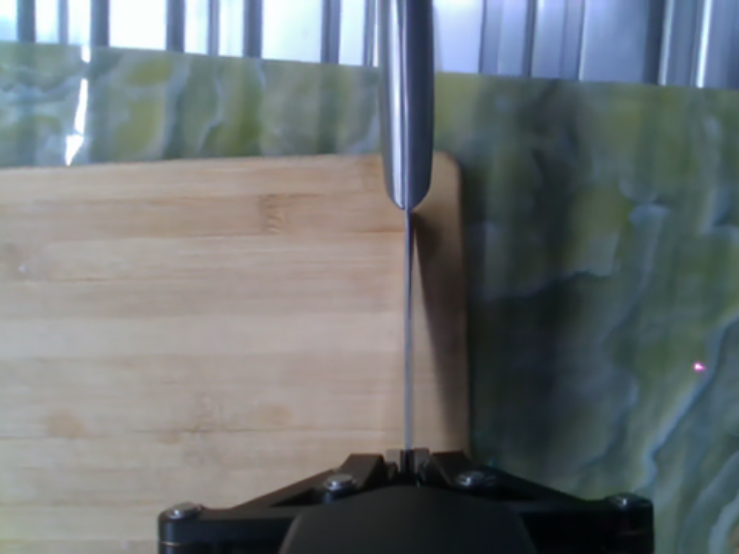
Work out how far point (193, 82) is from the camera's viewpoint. 14.3 inches.
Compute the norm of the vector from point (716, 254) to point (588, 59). 4.6 inches.
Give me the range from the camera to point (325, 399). 14.0 inches.
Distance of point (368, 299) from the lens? 13.7 inches.
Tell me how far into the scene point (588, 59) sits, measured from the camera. 13.2 inches.
